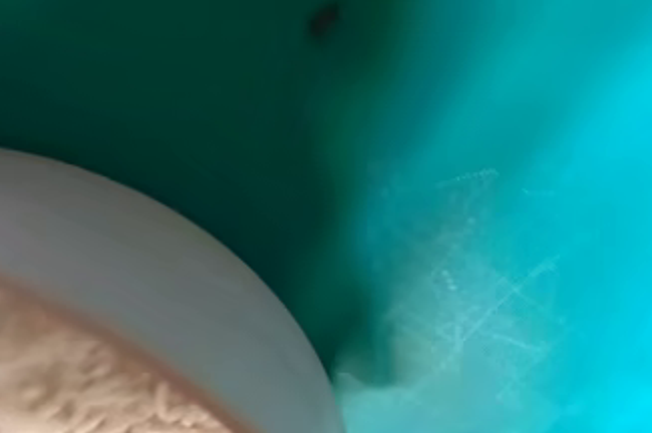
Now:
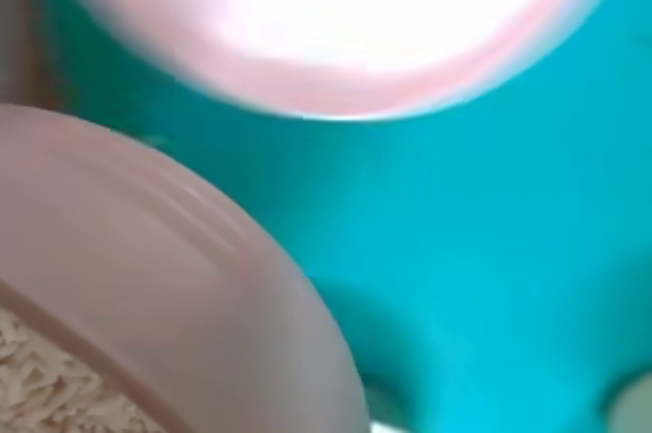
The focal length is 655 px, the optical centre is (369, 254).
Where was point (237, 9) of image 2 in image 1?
out of view
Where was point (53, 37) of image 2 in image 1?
out of view
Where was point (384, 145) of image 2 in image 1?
out of view
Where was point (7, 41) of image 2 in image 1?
out of view
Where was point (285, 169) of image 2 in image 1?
out of view
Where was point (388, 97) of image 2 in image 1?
out of view
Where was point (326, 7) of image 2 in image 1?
out of view
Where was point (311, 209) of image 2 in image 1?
out of view
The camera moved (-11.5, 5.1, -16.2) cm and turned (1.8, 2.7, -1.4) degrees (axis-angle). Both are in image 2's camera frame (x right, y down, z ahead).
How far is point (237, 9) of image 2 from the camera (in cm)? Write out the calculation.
Same point in image 1: out of view, so can't triangulate
Depth by eye ≈ 21.6 cm
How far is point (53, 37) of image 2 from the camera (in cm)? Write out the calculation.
Same point in image 1: out of view, so can't triangulate
Depth by eye ≈ 21.4 cm
